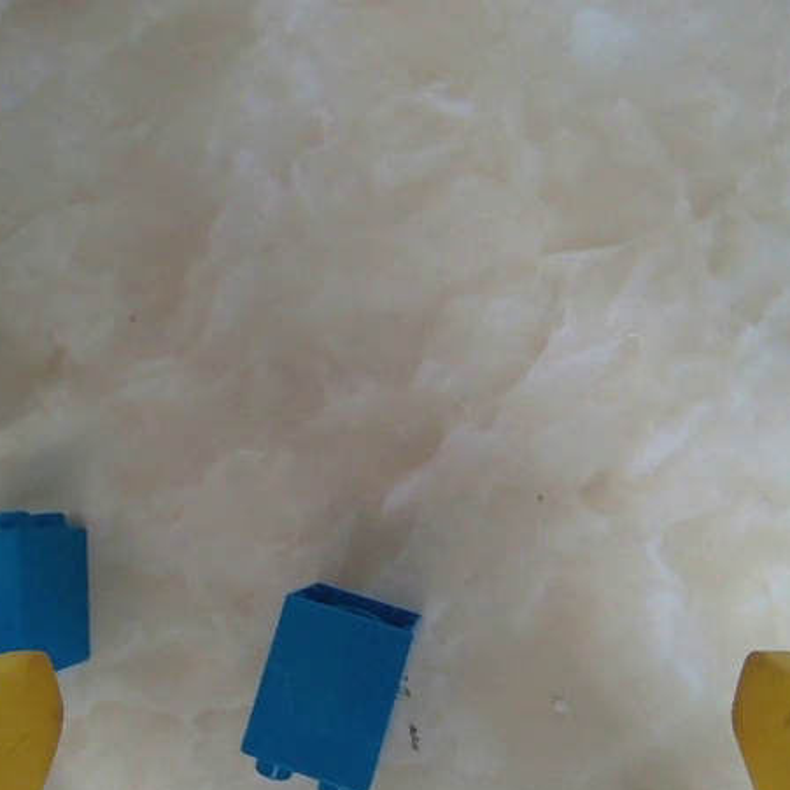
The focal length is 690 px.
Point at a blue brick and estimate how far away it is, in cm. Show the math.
Location: (330, 687)
Endpoints: (303, 775), (357, 596)
Span in pixels = √((357 - 303)² + (775 - 596)²) = 187 px
Real span ≈ 4.7 cm
Distance = focal length × real span / span in pixels = 690 × 4.7 / 187 = 17.3 cm
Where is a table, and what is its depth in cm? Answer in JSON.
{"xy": [622, 351], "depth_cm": 19.3}
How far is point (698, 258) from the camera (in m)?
0.195
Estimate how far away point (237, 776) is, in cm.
18.9
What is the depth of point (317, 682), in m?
0.160
